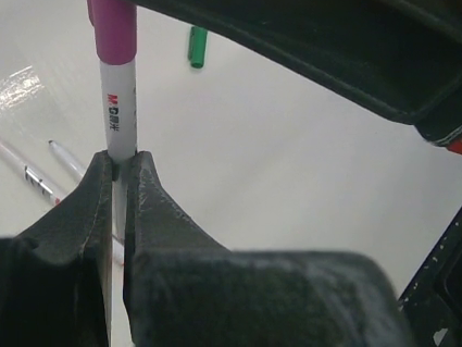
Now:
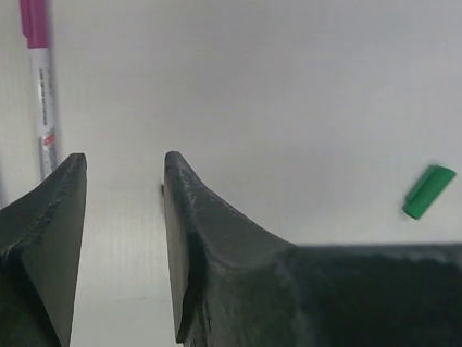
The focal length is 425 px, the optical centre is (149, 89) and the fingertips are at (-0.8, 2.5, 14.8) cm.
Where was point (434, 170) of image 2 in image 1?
[193, 30]
